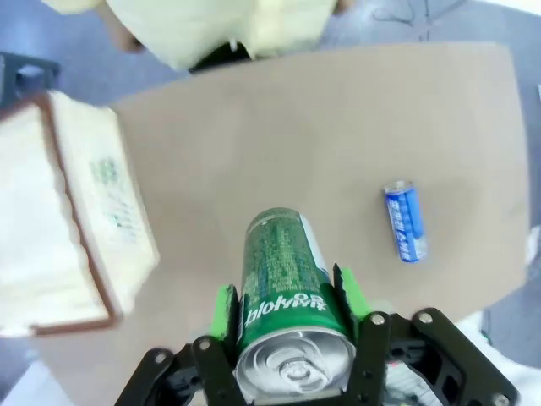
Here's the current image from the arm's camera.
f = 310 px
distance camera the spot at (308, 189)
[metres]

0.489 m

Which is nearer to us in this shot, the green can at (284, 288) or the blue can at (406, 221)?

The green can

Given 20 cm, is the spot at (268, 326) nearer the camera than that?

Yes

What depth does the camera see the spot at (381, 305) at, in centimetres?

54.6 cm

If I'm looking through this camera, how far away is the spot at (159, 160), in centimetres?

45.1 cm

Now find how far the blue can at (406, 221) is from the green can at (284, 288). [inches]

15.8 in

